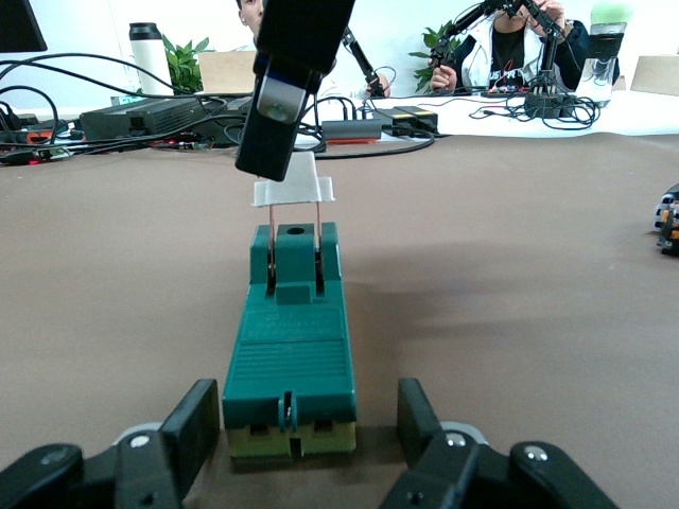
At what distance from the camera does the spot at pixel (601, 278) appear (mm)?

around 244 mm

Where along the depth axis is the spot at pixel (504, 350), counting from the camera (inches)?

around 7.5 in

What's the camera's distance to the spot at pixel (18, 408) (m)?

around 0.169 m

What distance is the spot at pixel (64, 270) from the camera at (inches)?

around 11.1 in

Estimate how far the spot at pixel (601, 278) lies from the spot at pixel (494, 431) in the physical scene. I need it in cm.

around 14.6 cm

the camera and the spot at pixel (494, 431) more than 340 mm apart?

no

